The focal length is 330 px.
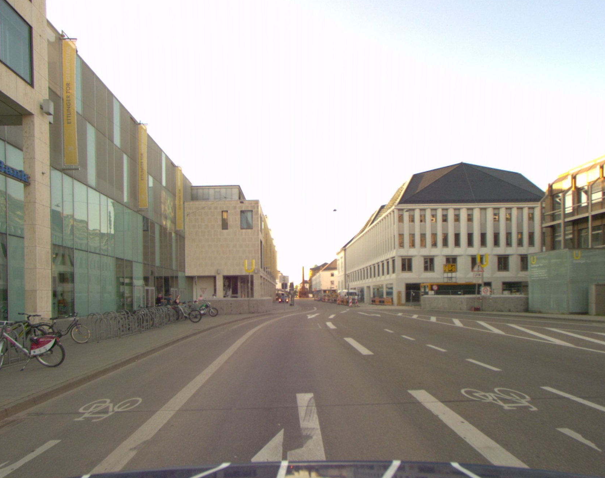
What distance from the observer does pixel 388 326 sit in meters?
14.3

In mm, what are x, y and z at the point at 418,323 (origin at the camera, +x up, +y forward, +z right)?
(-3975, 15364, 5370)

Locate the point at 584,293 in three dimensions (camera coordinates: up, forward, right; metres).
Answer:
(-3.43, 21.05, 17.24)

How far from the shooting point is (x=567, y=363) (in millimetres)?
6725

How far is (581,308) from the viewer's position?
2092 cm

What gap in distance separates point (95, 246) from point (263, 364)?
69.1 ft

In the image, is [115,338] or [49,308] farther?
[49,308]

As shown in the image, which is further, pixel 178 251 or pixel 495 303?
pixel 178 251

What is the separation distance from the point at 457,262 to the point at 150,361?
44.2 meters

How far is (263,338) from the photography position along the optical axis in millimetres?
11678

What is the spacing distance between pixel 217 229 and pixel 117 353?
35.9m

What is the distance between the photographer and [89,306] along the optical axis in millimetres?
21389

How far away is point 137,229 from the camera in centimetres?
2972

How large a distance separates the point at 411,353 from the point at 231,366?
453 centimetres

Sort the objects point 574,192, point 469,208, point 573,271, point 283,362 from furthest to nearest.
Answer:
point 469,208, point 574,192, point 573,271, point 283,362

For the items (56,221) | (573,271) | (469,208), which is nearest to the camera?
(56,221)

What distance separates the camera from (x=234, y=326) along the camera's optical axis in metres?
16.6

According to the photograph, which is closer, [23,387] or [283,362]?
[23,387]

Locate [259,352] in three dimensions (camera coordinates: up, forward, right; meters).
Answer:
(-3.18, 8.84, -1.24)

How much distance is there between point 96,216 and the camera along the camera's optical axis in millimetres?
23404

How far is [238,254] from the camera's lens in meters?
43.4

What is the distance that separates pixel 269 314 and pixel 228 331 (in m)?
10.4

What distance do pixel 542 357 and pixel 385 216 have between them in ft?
142
